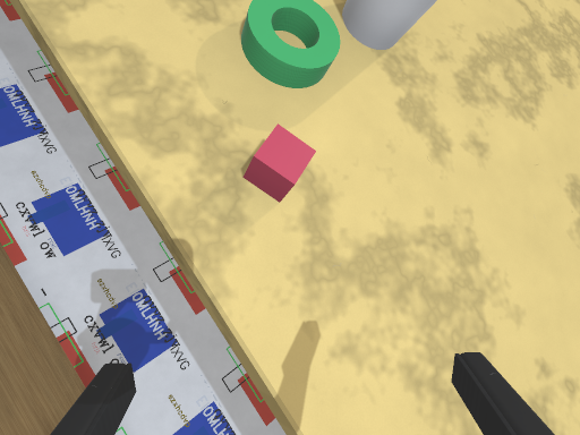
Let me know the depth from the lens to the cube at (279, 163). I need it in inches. I'd estimate 7.4in.
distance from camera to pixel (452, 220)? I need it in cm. About 24.8cm from the camera.
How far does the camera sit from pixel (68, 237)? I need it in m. It's 0.787m away.
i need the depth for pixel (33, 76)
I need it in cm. 87.6cm, roughly.
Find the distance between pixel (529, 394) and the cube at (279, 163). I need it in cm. 20.2cm or so.
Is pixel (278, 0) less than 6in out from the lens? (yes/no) no
